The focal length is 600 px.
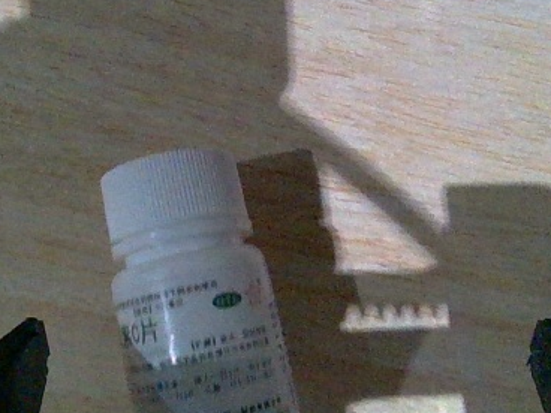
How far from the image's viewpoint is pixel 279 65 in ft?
0.447

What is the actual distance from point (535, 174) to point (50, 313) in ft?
0.362

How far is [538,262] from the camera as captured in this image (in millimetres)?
134

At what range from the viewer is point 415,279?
130 mm

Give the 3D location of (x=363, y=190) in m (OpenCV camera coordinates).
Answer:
(0.019, -0.003, 0.132)

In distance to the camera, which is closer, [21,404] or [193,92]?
[21,404]

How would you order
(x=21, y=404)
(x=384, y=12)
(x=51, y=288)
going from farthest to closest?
1. (x=384, y=12)
2. (x=51, y=288)
3. (x=21, y=404)

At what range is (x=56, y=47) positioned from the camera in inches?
5.18

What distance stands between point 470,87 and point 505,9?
0.022 meters

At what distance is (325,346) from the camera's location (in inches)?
4.93

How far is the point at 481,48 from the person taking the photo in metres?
0.142

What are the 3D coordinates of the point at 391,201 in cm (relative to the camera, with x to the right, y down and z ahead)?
(2.5, -0.1, 13.3)

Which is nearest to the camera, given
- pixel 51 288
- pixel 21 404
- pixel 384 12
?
pixel 21 404

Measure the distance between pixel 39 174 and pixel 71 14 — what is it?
38mm

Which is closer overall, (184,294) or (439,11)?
(184,294)

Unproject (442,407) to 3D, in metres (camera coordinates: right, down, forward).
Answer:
(0.035, 0.042, 0.126)

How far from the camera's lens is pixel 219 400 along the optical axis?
9.3 cm

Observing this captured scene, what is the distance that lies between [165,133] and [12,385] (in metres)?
0.064

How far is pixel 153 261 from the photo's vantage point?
0.097 m

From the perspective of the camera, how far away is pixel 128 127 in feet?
0.426

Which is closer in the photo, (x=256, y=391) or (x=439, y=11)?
(x=256, y=391)

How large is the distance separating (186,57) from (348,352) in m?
0.074

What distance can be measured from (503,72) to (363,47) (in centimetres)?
3.3
